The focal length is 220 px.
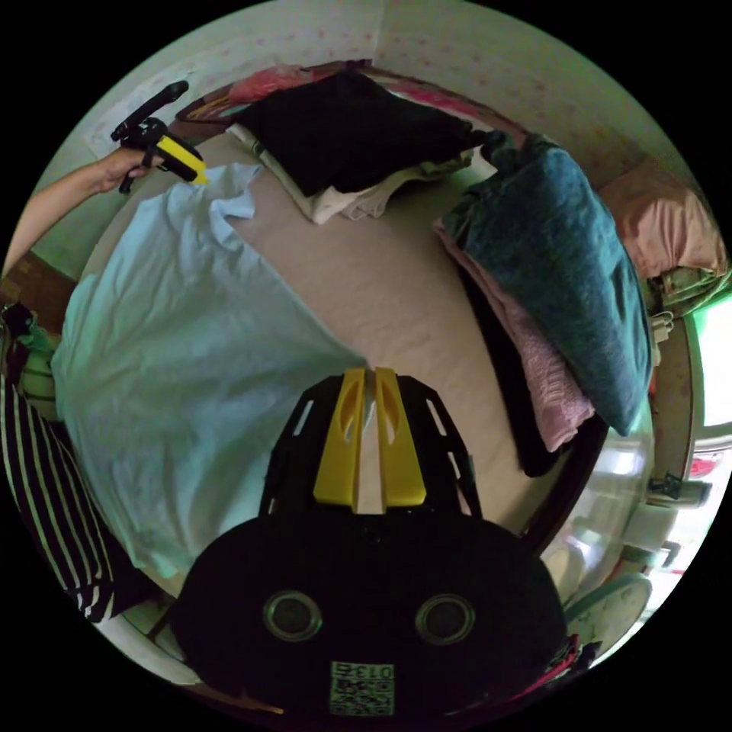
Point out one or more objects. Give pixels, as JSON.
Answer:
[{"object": "black folded garment", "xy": [351, 130]}, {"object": "teal blanket", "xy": [564, 259]}]

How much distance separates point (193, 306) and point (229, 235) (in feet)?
0.305

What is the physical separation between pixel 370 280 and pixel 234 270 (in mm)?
143

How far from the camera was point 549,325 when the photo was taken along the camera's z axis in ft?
0.449

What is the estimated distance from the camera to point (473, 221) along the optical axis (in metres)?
0.125

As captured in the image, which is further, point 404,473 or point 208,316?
point 208,316

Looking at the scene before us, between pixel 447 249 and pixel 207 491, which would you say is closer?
pixel 207 491

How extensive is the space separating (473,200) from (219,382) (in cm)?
27.8

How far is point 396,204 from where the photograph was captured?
0.213 meters

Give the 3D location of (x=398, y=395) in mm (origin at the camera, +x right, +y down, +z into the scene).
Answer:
(13, 10, 96)

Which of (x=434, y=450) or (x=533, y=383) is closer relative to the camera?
(x=434, y=450)

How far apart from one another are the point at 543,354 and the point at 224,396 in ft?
0.976

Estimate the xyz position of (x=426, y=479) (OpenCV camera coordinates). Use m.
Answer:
(0.019, 0.034, 0.063)

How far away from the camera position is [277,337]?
0.179 metres

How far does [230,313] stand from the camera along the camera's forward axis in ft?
0.581

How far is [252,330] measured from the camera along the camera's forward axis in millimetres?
177

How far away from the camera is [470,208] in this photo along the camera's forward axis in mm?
132

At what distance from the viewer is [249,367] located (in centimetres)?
17.3
